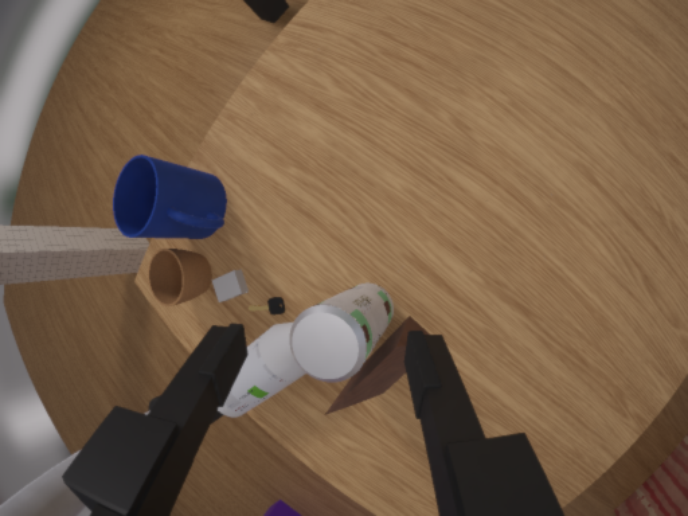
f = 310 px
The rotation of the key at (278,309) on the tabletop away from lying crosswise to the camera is 9°.
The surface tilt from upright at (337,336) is 90°.
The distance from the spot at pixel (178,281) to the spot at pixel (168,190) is 6 inches.
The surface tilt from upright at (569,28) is 90°.
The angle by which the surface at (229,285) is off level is 0°.
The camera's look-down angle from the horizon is 73°.
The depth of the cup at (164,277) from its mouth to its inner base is 2 inches.
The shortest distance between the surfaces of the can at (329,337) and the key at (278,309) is 3 inches.
